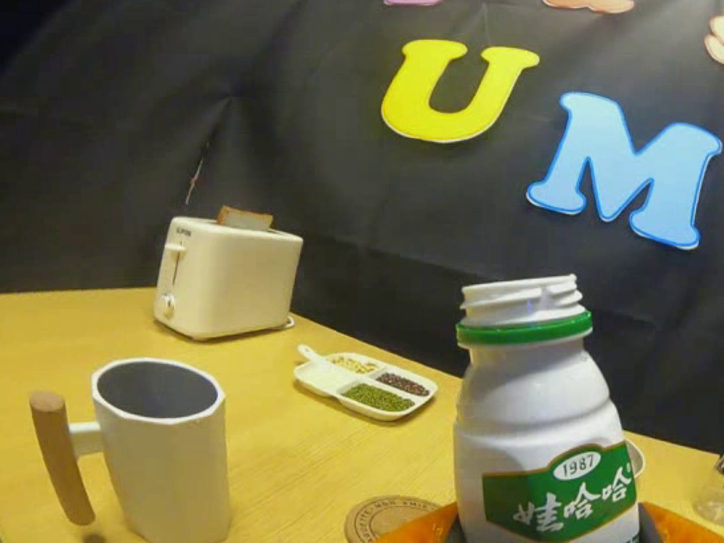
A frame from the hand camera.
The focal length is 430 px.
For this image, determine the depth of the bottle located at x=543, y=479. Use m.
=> Around 0.085 meters
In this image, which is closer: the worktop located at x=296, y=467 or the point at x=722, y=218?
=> The worktop located at x=296, y=467
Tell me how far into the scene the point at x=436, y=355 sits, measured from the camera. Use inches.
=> Around 34.3 inches
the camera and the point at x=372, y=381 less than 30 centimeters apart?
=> No
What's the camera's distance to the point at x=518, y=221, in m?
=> Around 0.815 meters
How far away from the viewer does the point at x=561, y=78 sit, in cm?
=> Around 80.5 centimeters
